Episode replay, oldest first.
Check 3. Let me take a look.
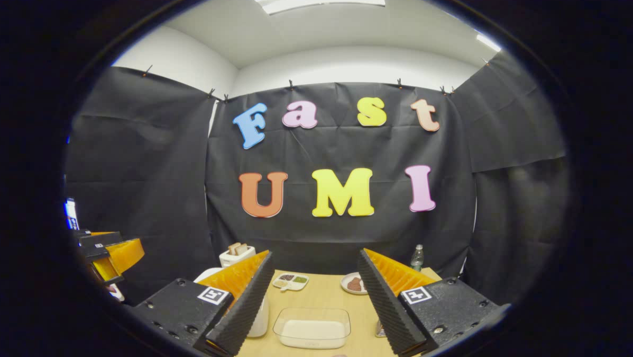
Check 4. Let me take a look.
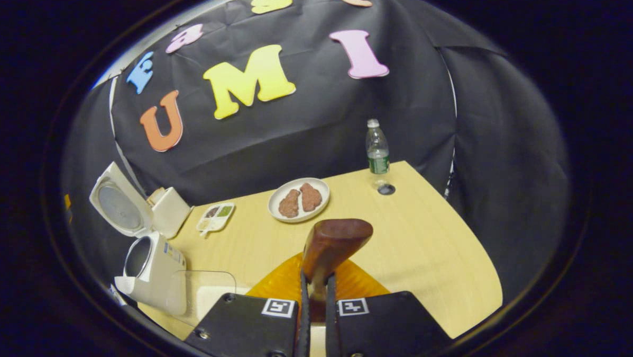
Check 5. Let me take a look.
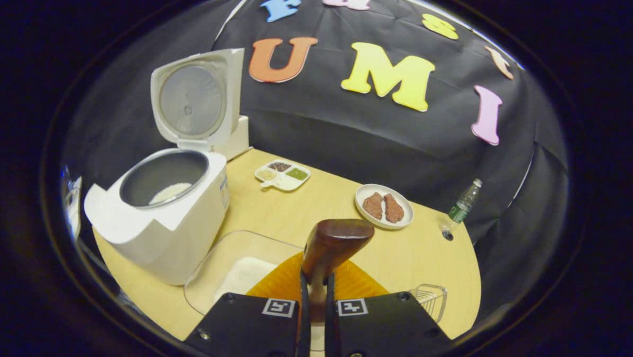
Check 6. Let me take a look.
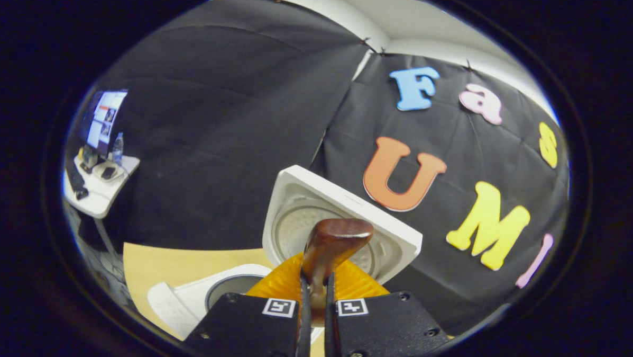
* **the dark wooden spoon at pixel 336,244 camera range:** 73mm.
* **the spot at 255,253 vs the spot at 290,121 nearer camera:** The spot at 255,253.
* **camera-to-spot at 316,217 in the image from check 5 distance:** 421mm.
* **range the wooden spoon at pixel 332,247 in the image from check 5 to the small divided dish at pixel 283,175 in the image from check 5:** 499mm.
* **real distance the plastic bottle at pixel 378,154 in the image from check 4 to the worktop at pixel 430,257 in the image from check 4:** 320mm.
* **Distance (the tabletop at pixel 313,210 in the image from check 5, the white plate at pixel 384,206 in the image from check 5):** 231mm.
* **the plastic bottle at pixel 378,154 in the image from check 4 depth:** 439mm.
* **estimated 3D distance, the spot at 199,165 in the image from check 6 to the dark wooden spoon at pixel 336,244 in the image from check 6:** 999mm.
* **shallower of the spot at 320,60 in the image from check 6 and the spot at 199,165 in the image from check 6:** The spot at 320,60 in the image from check 6.
